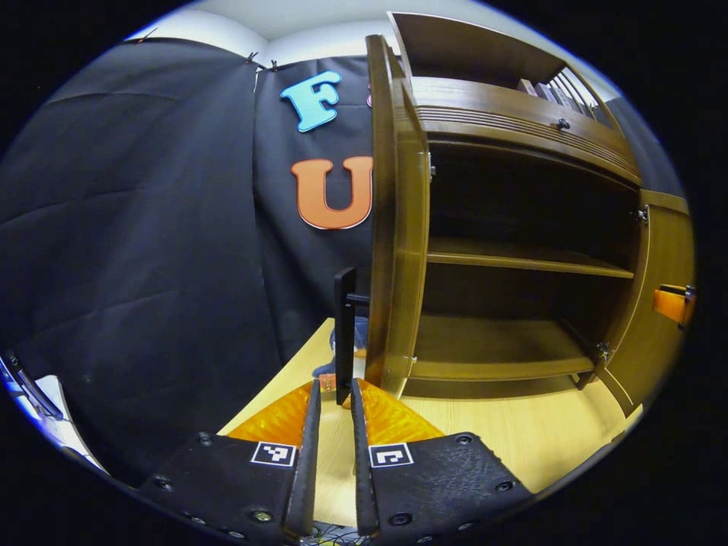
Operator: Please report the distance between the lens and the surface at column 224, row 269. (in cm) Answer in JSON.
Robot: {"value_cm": 67.4}
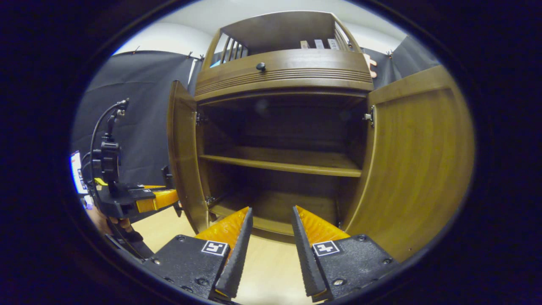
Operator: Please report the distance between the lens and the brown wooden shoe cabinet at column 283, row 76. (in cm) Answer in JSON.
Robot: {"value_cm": 28.0}
